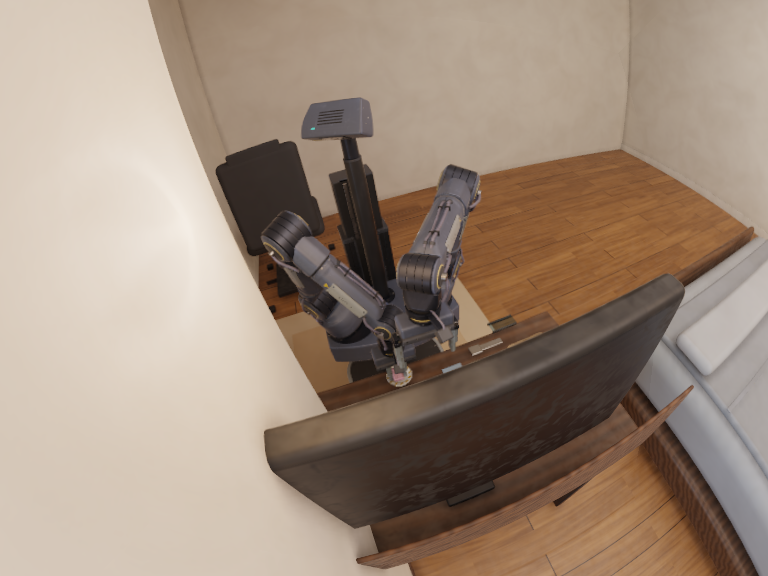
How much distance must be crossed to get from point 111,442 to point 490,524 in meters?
0.64

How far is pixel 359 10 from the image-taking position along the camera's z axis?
225.2 centimetres

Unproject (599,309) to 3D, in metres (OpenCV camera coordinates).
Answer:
(0.259, 0.026, 0.362)

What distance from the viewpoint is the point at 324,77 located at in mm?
2563

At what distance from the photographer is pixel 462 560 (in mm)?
1109

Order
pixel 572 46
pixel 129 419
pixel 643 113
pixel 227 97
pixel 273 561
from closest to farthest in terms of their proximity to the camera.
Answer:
pixel 129 419 < pixel 273 561 < pixel 227 97 < pixel 572 46 < pixel 643 113

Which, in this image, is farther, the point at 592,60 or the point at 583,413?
the point at 592,60

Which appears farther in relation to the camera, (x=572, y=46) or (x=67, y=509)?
(x=572, y=46)

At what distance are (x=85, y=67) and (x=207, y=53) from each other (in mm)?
2941

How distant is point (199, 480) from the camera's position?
6.73 inches

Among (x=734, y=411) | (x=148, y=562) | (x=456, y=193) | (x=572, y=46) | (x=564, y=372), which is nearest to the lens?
(x=148, y=562)

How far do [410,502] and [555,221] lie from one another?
285.0cm

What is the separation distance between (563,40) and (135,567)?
4.40 metres

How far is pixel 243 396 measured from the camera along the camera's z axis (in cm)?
30.3

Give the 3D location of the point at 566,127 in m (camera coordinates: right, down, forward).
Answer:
(2.195, -1.930, 3.468)

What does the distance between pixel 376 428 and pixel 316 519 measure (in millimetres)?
177

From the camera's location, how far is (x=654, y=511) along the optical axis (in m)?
1.01

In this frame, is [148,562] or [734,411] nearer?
[148,562]

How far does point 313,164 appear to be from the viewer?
3.04 meters

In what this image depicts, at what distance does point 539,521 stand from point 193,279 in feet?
5.23

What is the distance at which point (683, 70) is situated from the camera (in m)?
2.32

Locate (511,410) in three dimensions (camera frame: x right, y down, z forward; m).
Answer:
(0.143, 0.137, 0.355)

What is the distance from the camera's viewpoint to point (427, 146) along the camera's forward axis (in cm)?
323.4
